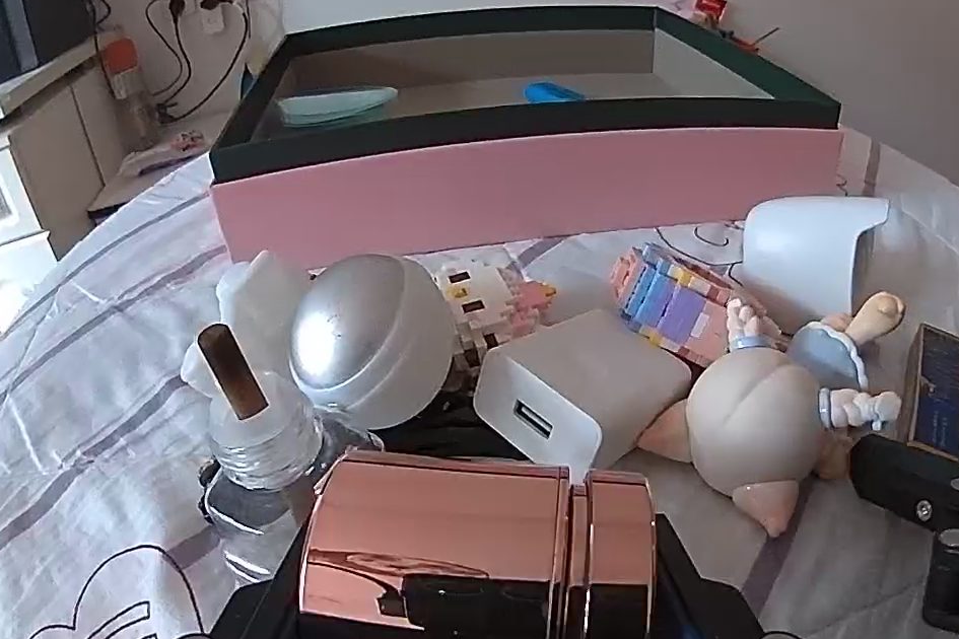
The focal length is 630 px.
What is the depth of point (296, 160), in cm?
22.6
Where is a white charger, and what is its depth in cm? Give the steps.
Position in the image: (576, 388)
Endpoints: (526, 336), (635, 441)
Apparent size = sqrt((635 - 526)**2 + (441 - 336)**2) = 151 px
Physical size ~ 4.0 cm
Distance = focal length * physical size / apparent size = 630 * 4.0 / 151 = 16.7 cm
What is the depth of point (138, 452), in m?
0.176
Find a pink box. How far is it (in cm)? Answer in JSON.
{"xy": [486, 192], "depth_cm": 24.6}
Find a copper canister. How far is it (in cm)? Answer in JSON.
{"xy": [481, 589], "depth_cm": 8.4}
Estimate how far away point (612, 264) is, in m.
0.245
